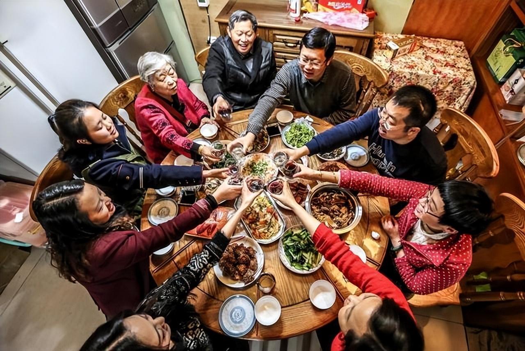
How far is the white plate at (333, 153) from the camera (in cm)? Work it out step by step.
Edge pixels: (316, 155), (346, 147)
Physical span ≈ 22.4 cm
Span in pixels = √((346 − 316)² + (155 − 147)²) = 31 px
Focal length ≈ 270 px
Distance = focal length × physical span ÷ span in pixels = 270 × 22.4 ÷ 31 = 195.1 cm
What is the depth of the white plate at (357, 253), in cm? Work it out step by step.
Edge pixels: (348, 245), (366, 261)
Physical span ≈ 13.3 cm
Span in pixels = √((366 − 348)² + (261 − 245)²) = 24 px
Distance = focal length × physical span ÷ span in pixels = 270 × 13.3 ÷ 24 = 149.6 cm
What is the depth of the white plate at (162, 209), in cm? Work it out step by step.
Edge pixels: (147, 211), (178, 211)
Physical span ≈ 19.5 cm
Span in pixels = 178 − 147 = 31 px
Distance = focal length × physical span ÷ span in pixels = 270 × 19.5 ÷ 31 = 169.8 cm
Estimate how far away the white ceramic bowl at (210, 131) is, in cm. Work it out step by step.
Edge pixels: (199, 129), (218, 129)
Physical span ≈ 14.8 cm
Span in pixels = 218 − 199 = 19 px
Distance = focal length × physical span ÷ span in pixels = 270 × 14.8 ÷ 19 = 210.3 cm
